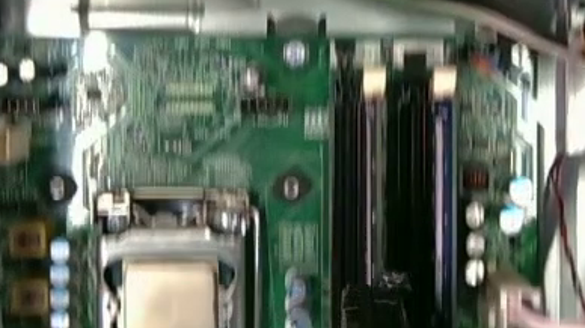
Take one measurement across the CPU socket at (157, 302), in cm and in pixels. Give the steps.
Physical size ≈ 4.8 cm
Opposite edges: (100, 303), (253, 301)
Apparent size = sqrt((253 - 100)^2 + (303 - 301)^2) = 153 px
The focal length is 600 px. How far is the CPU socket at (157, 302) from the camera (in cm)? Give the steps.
Depth = focal length * physical size / apparent size = 600 * 4.8 / 153 = 18.8 cm
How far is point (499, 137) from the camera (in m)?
0.20
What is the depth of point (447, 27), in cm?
20.1
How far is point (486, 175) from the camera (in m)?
0.19
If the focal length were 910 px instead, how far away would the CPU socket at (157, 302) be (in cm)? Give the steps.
Depth = focal length * physical size / apparent size = 910 * 4.8 / 153 = 28.5 cm
